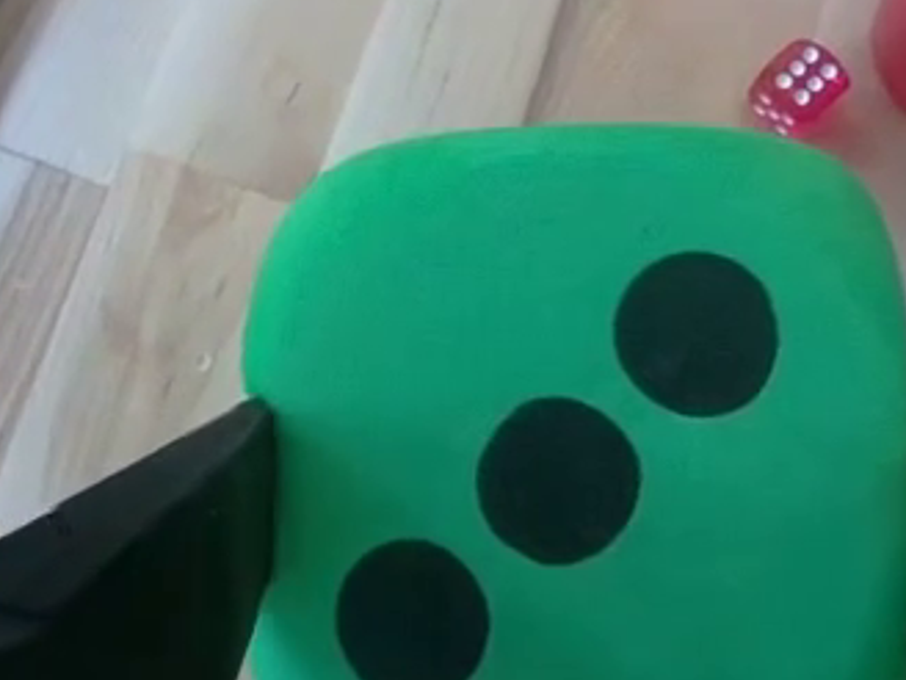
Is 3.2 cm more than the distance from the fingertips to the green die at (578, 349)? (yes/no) yes
